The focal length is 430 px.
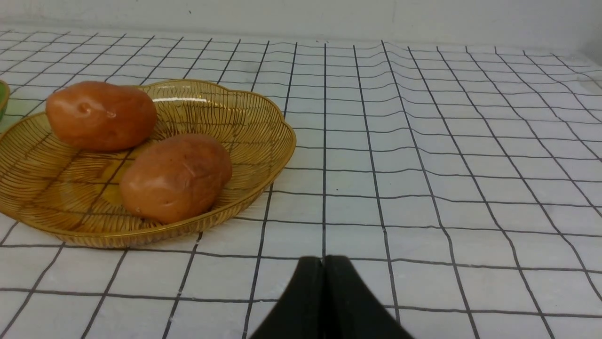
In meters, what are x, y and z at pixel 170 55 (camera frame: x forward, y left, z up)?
(0.640, 0.209, 0.182)

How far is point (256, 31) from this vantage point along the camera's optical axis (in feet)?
2.395

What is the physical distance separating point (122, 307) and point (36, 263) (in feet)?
0.266

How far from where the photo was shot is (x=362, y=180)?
15.61 inches

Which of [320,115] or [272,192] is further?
[320,115]

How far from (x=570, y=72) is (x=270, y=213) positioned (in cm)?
54.1

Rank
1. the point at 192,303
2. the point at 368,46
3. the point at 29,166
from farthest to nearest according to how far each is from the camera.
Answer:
the point at 368,46, the point at 29,166, the point at 192,303

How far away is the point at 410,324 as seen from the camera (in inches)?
10.54

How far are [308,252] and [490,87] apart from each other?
1.327ft

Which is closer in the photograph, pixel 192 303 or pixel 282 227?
pixel 192 303

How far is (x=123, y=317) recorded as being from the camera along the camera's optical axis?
0.269 metres

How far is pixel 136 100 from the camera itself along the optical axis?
402mm

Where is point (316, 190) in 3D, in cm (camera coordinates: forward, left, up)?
(38.2, -0.6, -1.2)

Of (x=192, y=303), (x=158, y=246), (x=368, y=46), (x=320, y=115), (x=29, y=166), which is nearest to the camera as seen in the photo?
(x=192, y=303)

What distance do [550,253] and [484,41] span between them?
49.8 centimetres

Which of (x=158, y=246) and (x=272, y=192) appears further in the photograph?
(x=272, y=192)

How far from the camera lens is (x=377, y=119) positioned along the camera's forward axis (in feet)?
1.632

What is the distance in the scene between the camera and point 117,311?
27.1cm

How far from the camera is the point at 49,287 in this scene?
0.285 metres

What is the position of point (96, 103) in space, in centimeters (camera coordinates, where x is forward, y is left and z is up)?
(37.0, 18.4, 6.3)

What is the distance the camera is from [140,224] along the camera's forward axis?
33.7cm

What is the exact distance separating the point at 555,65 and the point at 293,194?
1.696 ft

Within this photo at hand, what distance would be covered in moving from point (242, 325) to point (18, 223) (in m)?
0.206
